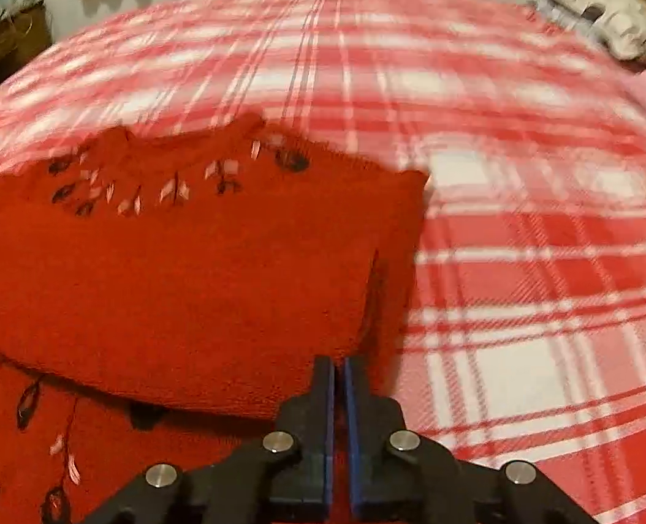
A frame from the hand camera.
Range to pixel (x=409, y=226) (centimeters)? Digits only.
Answer: 21.5
How far from the camera would you say pixel (x=233, y=307) is (centimeters)? Digits only.
Answer: 17.2
Which is at less depth: pixel (x=141, y=486) or pixel (x=573, y=132)?
Answer: pixel (x=141, y=486)
Next: pixel (x=601, y=106) or pixel (x=98, y=455), which is closer to the camera?
Answer: pixel (x=98, y=455)
